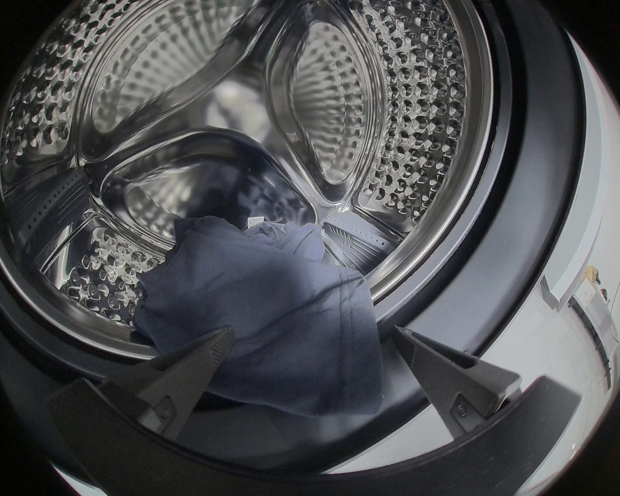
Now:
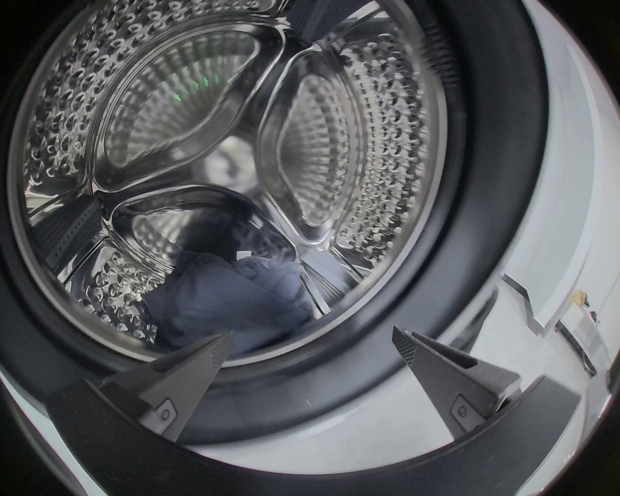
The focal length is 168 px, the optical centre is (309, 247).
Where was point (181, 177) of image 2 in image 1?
[178, 127]
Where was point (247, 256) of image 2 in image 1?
[259, 222]
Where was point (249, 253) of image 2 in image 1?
[261, 219]
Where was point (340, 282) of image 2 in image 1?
[376, 240]
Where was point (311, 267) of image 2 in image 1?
[338, 227]
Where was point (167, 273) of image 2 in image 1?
[166, 250]
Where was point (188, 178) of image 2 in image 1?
[186, 127]
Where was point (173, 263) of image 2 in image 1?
[173, 239]
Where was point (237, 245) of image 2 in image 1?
[247, 213]
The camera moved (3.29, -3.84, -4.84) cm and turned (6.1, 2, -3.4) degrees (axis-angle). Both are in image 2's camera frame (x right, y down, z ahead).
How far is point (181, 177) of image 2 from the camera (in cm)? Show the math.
Match in image 1: (178, 127)
Lens distortion: too large to triangulate
Depth ≈ 20.9 cm
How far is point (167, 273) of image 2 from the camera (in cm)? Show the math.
Match in image 1: (166, 250)
Lens distortion: too large to triangulate
Depth ≈ 25.7 cm
